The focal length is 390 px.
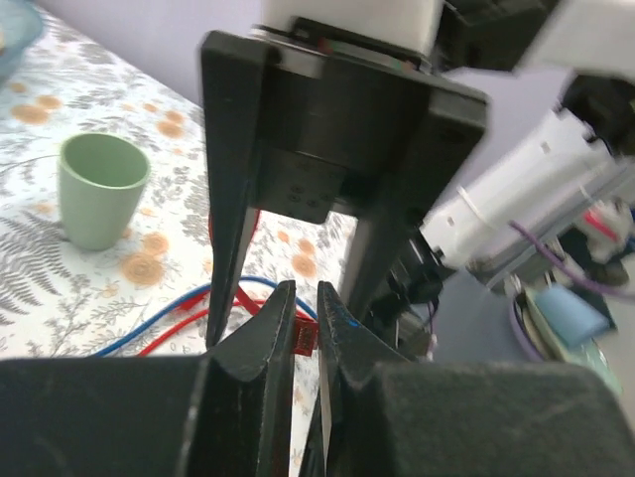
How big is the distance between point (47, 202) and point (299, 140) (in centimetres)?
38.7

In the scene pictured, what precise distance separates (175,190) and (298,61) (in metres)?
0.439

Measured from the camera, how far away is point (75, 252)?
396 mm

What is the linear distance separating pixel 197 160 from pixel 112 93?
0.562 ft

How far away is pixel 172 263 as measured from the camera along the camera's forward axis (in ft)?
1.466

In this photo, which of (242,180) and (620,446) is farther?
(242,180)

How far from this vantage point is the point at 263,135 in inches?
5.89

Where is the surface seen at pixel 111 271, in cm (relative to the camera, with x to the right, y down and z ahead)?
(-20.6, 3.1, 40.3)

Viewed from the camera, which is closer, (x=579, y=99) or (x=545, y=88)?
(x=579, y=99)

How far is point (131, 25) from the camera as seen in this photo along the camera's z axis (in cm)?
68.1

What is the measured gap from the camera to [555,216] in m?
0.698

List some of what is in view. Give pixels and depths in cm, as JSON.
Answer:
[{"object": "red plug", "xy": [307, 337], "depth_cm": 14.4}, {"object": "green cup", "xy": [101, 189], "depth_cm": 33.3}]

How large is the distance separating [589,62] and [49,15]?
2.592ft

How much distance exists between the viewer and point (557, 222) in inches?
27.28

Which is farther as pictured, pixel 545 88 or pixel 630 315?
pixel 630 315

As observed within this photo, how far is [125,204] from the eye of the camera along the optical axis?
36.4 centimetres

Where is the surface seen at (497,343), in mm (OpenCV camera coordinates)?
(325, 175, 669)

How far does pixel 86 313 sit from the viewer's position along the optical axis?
0.362m
